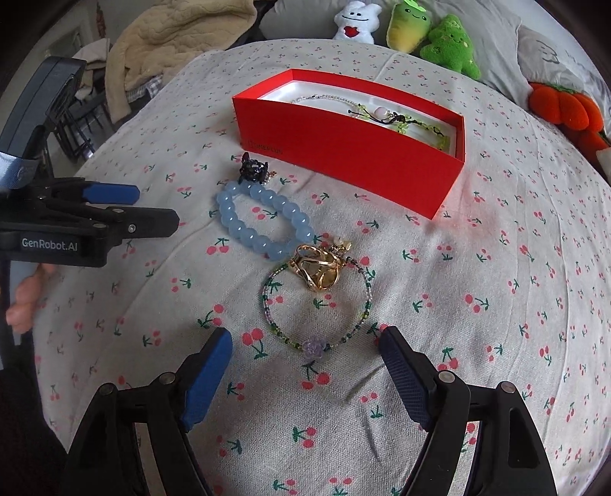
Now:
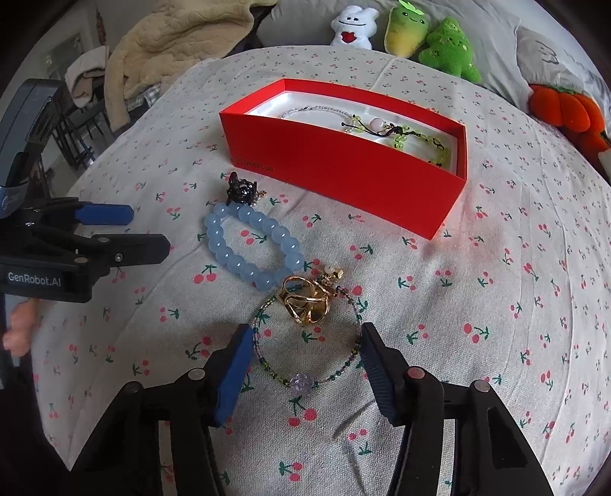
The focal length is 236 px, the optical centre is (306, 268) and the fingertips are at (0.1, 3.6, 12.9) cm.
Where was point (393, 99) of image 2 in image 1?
[396, 90]
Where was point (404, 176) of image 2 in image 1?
[407, 158]
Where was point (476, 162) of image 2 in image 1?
[474, 152]
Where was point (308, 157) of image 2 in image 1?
[317, 140]
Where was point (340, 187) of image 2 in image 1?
[347, 169]
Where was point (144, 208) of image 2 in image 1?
[154, 188]
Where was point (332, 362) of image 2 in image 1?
[343, 327]
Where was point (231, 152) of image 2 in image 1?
[242, 136]
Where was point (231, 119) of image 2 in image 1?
[244, 104]
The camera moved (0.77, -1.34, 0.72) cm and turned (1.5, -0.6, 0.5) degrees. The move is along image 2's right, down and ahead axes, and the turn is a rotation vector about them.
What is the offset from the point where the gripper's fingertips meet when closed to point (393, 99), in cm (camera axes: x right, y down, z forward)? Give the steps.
Match in image 1: (396, 90)
Lens distortion: too large to triangulate
Depth ≈ 14.9 cm
Right of the camera ≈ 7.3 cm
Down from the camera ≈ -14.1 cm
Offset = (right, down, depth) − fingertips = (7.3, -14.1, 14.9) − (0.1, 3.6, 12.9) = (7.2, -17.7, 2.0) cm
Between the fingers? no
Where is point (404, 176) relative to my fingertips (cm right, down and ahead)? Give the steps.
Match in image 1: (407, 158)
Lens distortion: too large to triangulate
Depth ≈ 11.9 cm
Right of the camera ≈ 5.6 cm
Down from the camera ≈ -5.2 cm
Offset = (right, down, depth) − fingertips = (5.6, -5.2, 11.9) − (0.1, 3.6, 12.9) = (5.5, -8.8, -1.0) cm
Between the fingers? no
